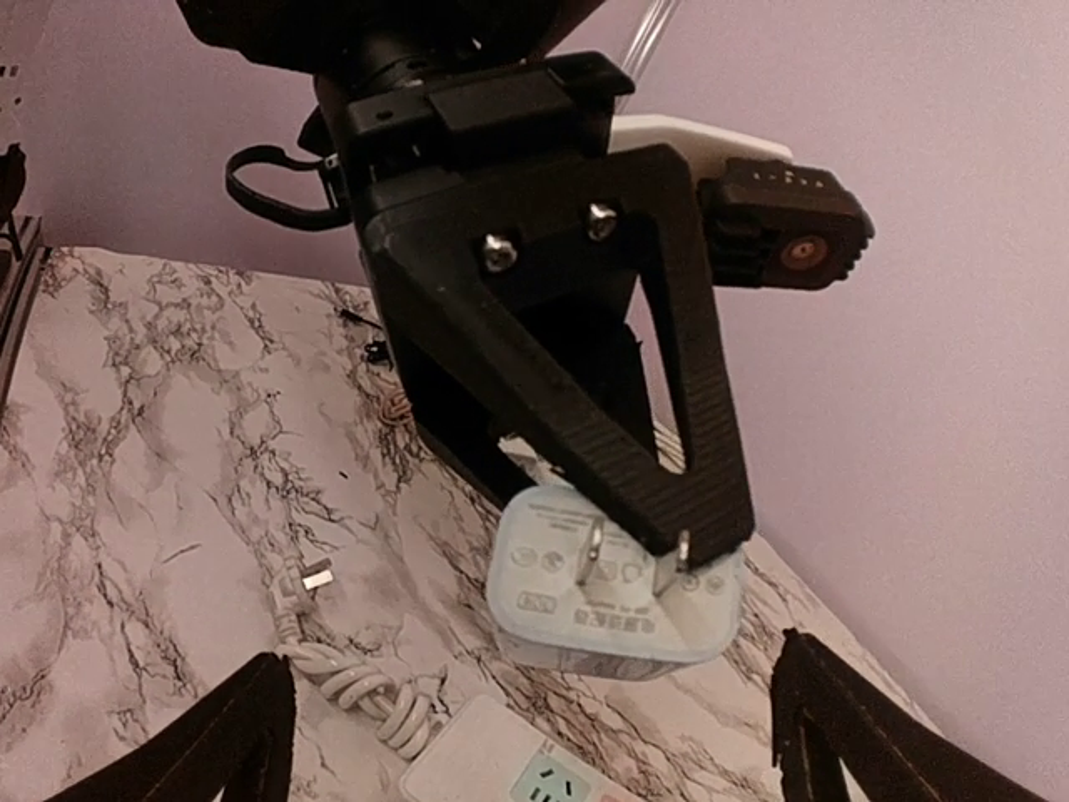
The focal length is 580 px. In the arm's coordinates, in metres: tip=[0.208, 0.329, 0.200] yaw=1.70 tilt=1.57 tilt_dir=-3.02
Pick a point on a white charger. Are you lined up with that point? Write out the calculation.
White charger: pixel (577, 600)
Going straight down, the gripper lands at: (526, 689)
Offset right in the image ≈ -0.003 m
Offset up in the image ≈ 0.001 m
Image right, in the arm's axes = (cos(yaw), sin(yaw)) = (cos(1.70), sin(1.70)) = (-0.129, 0.992)
Image up, in the arm's axes = (-sin(yaw), cos(yaw)) = (-0.992, -0.129)
Move = offset right × image right + offset up × image up = -0.003 × (-0.129, 0.992) + 0.001 × (-0.992, -0.129) = (-0.001, -0.003) m
New position = tip + move = (0.208, 0.329) + (-0.001, -0.003) = (0.207, 0.326) m
Length of the move = √((-0.001)² + (-0.003)²) = 0.003 m
Lined up (within 0.02 m)? 0.003 < 0.02, so yes
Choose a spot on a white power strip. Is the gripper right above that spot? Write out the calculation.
White power strip: pixel (488, 756)
Going straight down, the gripper lands at: (526, 689)
Offset right in the image ≈ 0.057 m (measured in the arm's xy plane; from this camera angle, the point appears left of the landing spot)
Offset up in the image ≈ 0.078 m (measured in the arm's xy plane; from this camera angle, the point appears below the landing spot)
Image right, in the arm's axes = (cos(yaw), sin(yaw)) = (cos(1.70), sin(1.70)) = (-0.129, 0.992)
Image up, in the arm's axes = (-sin(yaw), cos(yaw)) = (-0.992, -0.129)
Move = offset right × image right + offset up × image up = 0.057 × (-0.129, 0.992) + 0.078 × (-0.992, -0.129) = (-0.085, 0.046) m
New position = tip + move = (0.208, 0.329) + (-0.085, 0.046) = (0.123, 0.375) m
Length of the move = √((-0.085)² + 0.046²) = 0.097 m
Lined up (within 0.02 m)? 0.097 ≥ 0.02, so no
